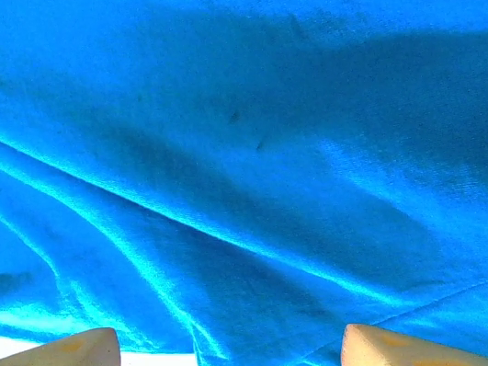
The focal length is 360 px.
So how far away from us is the fabric at pixel (x=222, y=174) in this picture?
A. 29.2 cm B. 14.1 cm C. 6.8 cm
Answer:
B
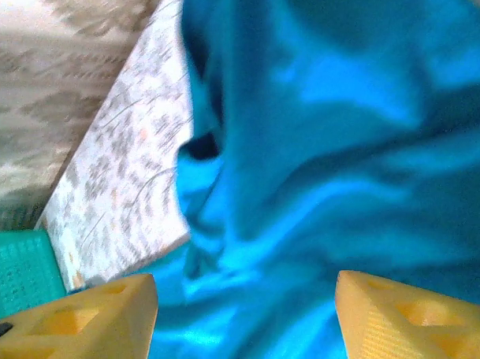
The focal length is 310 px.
So how far away from us is the fabric at pixel (x=336, y=156) in this picture?
A. 12.1 cm B. 6.0 cm
Answer:
A
